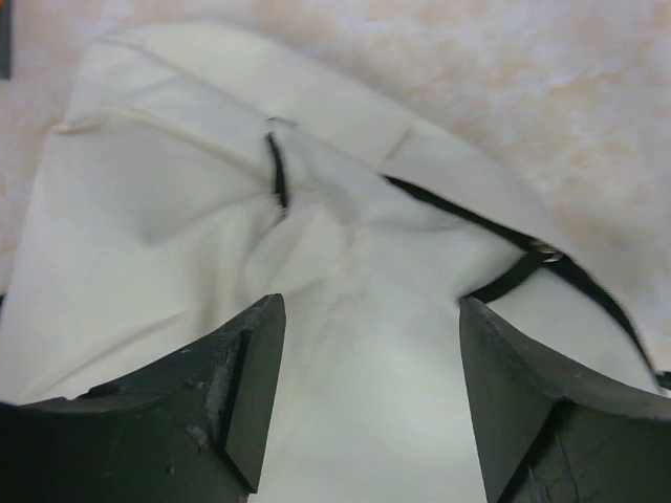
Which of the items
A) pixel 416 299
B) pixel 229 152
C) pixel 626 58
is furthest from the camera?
pixel 626 58

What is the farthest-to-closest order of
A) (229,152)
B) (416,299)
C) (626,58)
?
1. (626,58)
2. (229,152)
3. (416,299)

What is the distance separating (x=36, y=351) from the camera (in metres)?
0.231

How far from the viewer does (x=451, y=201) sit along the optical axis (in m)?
0.234

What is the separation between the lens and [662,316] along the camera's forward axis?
0.998 ft

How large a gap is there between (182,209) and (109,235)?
3.9 cm

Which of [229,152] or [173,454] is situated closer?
[173,454]

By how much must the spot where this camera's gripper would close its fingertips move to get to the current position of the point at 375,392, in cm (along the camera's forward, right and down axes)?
(8.3, 1.0, 5.3)

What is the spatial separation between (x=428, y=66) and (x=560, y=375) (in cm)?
28.3

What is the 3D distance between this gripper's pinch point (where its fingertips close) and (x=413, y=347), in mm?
87

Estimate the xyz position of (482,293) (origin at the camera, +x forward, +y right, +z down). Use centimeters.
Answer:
(22.0, 7.3, 2.1)

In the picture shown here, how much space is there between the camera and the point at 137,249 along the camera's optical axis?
0.739 feet

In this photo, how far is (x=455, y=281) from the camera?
0.736 ft

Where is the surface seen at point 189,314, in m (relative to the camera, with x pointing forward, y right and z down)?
(0.221, -0.069, 0.030)

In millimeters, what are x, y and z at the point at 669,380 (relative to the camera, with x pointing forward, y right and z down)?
(195, 153, 60)

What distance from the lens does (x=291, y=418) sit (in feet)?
0.776

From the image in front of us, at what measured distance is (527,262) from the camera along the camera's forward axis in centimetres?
21.6

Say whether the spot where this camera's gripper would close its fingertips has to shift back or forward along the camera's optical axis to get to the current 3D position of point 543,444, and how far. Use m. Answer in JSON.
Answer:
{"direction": "back", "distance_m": 0.077}

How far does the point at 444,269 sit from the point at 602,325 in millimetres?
78

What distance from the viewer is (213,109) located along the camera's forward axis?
0.267m

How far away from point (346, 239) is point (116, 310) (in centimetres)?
11.5

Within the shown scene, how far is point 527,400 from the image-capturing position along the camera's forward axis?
79 millimetres

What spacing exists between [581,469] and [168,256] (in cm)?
19.9

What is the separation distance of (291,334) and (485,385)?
134mm

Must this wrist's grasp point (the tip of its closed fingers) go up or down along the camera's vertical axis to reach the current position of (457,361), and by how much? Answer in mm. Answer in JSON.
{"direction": "down", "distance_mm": 35}

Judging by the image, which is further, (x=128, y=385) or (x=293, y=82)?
(x=293, y=82)

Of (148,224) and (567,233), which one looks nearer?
(148,224)
